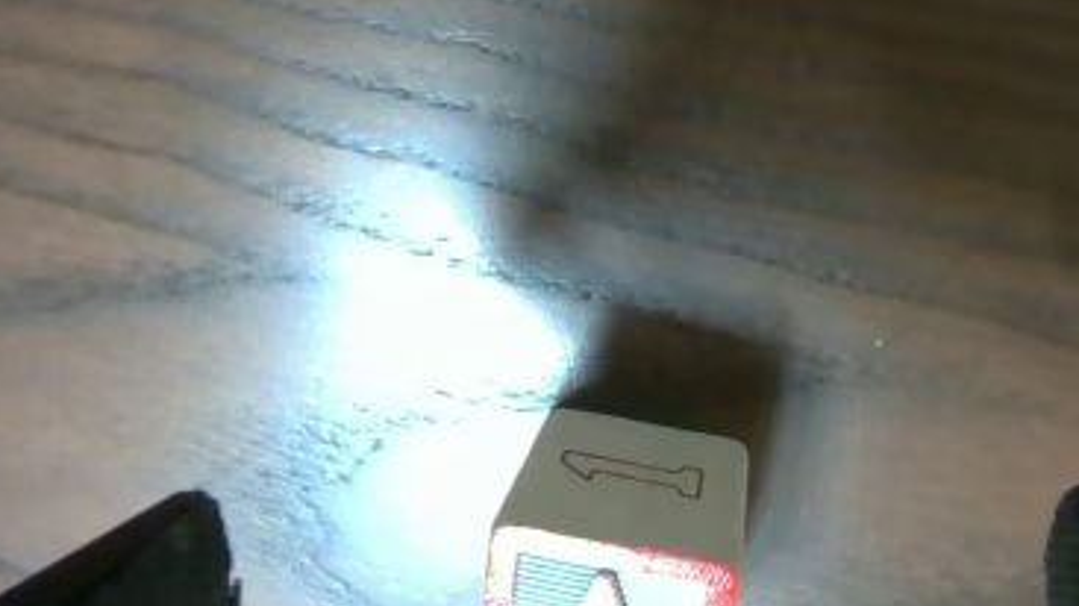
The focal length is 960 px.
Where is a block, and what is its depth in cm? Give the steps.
Position in the image: (618, 533)
Endpoints: (490, 565), (735, 600)
Size in pixels = √((735 − 490)² + (600 − 565)²) = 247 px
Actual size ≈ 2.9 cm
Depth = focal length × actual size ÷ size in pixels = 960 × 2.9 ÷ 247 = 11.3 cm
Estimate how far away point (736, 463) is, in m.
0.13
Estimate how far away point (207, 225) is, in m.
0.14
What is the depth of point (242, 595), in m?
0.16
